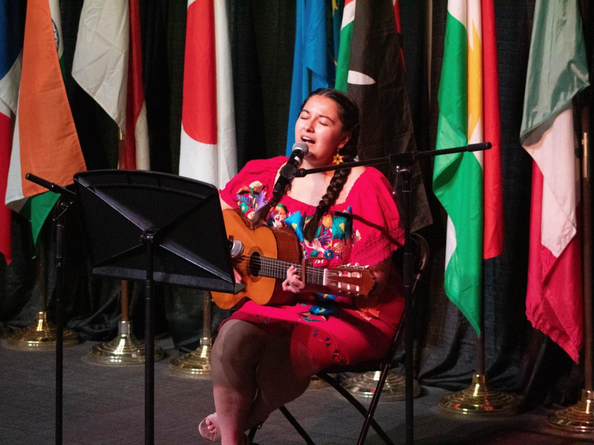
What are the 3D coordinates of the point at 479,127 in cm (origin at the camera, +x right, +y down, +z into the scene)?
(78, -41, 686)

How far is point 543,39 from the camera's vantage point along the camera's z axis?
655 centimetres

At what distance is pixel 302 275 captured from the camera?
4.66 m

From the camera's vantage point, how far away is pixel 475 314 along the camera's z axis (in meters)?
6.94

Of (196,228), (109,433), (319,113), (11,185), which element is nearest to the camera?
(196,228)

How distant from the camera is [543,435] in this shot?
6430 mm

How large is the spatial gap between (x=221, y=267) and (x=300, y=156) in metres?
0.92

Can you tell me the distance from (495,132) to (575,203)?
565mm

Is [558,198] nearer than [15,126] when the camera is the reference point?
Yes

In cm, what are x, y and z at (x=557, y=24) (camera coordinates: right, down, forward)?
(105, -80, 645)

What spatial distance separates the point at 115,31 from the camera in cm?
873

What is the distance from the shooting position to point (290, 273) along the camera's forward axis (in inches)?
184

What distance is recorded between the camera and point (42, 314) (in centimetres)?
990

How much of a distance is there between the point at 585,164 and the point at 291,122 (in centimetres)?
176

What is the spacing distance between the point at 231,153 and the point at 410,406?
4031 mm

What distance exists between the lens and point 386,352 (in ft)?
17.0

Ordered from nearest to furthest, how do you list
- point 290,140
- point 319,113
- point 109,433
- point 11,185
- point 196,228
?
point 196,228, point 319,113, point 109,433, point 290,140, point 11,185

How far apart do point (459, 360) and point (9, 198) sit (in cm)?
289

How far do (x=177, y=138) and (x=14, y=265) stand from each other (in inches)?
70.3

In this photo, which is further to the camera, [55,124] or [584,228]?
[55,124]

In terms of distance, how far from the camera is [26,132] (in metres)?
9.01

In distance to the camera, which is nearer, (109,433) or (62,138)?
(109,433)

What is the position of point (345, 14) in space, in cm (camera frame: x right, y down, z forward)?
(23, -98, 750)
